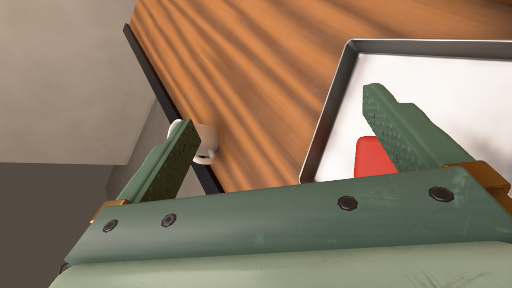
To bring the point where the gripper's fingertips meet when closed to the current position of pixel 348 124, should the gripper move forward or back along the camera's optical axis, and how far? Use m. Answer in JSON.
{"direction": "forward", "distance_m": 0.129}

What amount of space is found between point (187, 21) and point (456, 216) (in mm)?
676

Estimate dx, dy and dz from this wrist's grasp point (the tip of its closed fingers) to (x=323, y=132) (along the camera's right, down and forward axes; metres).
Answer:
(0.073, 0.004, 0.133)

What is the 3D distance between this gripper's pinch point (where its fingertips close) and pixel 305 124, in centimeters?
18.5

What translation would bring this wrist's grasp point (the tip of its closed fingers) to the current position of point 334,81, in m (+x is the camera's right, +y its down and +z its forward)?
(0.079, -0.054, 0.112)

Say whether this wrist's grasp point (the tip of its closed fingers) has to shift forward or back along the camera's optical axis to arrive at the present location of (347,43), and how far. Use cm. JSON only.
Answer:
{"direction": "forward", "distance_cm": 10.5}

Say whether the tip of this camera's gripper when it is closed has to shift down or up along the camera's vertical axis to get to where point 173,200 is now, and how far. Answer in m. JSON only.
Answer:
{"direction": "down", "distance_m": 0.037}

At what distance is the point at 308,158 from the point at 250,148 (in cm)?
13.8

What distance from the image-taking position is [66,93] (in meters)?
2.20

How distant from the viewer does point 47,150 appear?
246.5 centimetres

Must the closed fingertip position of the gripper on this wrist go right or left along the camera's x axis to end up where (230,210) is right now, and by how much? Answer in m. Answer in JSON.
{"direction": "left", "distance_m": 0.019}

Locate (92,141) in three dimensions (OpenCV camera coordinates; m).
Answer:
(-1.919, -0.029, 2.666)

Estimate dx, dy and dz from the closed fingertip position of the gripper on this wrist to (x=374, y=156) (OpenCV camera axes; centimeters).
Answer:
(10.0, 3.0, 6.2)

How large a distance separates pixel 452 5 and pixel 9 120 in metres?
3.11

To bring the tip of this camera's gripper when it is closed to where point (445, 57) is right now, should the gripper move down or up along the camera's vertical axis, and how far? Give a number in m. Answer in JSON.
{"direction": "up", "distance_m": 0.066}

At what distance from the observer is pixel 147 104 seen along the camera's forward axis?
2.72 meters

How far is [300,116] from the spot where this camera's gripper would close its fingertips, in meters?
0.19

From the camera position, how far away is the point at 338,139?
0.29 metres

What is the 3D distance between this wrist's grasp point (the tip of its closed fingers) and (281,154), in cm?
20.3

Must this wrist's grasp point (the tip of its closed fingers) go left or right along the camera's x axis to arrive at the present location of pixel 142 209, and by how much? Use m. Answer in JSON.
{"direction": "left", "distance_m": 0.048}
